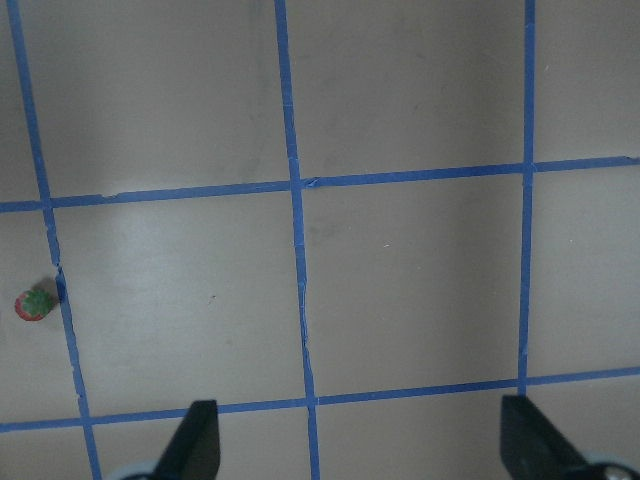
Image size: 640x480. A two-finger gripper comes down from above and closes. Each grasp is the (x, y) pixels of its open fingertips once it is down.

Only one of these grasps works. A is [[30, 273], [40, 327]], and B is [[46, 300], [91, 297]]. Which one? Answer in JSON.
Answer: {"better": "A", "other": "finger_hits_object"}

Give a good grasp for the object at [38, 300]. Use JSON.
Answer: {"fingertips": [[23, 280], [56, 321]]}

